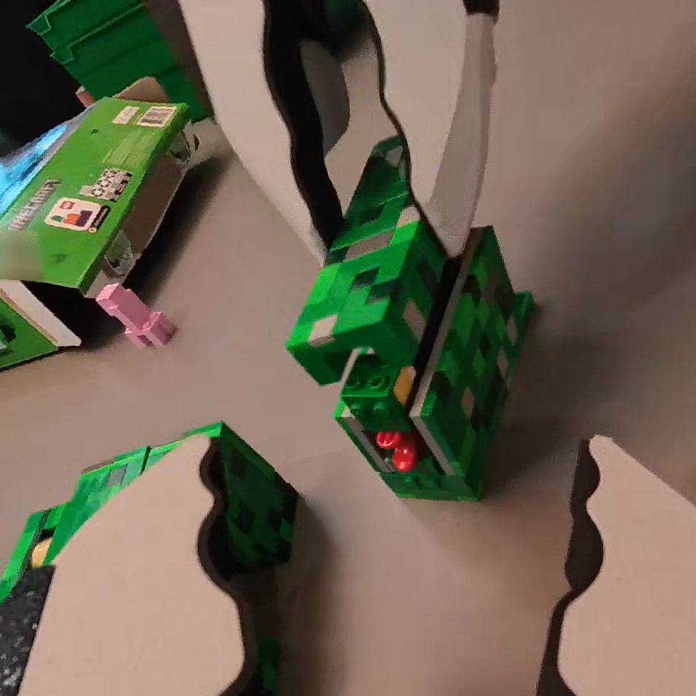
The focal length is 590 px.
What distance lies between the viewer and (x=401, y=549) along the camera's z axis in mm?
190

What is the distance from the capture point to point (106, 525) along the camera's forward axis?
0.313ft

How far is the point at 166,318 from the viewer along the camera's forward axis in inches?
15.22

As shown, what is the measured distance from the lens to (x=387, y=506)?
206mm

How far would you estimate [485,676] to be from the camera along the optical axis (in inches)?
5.71

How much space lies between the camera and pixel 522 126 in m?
0.353

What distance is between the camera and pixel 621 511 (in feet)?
0.303

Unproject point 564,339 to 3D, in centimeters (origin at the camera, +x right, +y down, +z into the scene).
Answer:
(8.4, -0.1, 22.3)

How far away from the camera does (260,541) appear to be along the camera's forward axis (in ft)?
0.654

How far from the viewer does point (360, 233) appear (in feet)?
0.607
